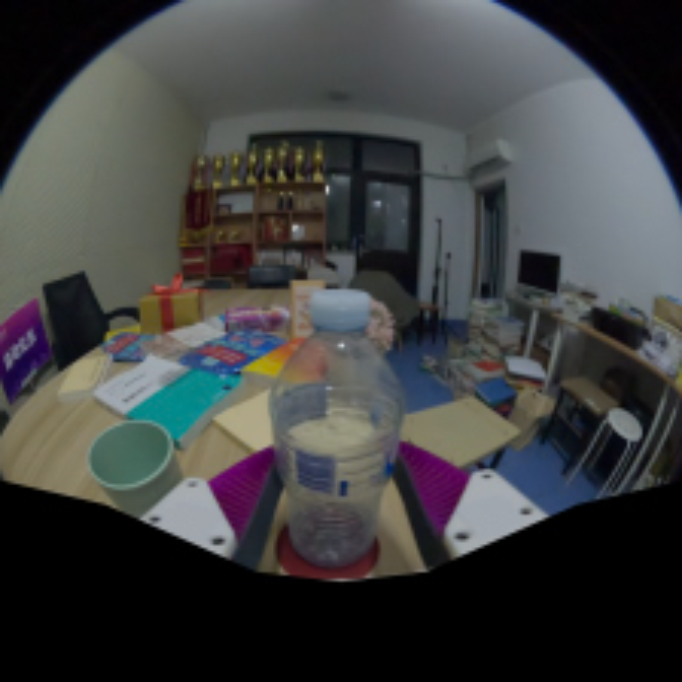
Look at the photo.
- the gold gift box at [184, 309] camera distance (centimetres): 71.3
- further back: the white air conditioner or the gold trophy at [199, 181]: gold trophy
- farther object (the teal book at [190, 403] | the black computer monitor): black computer monitor
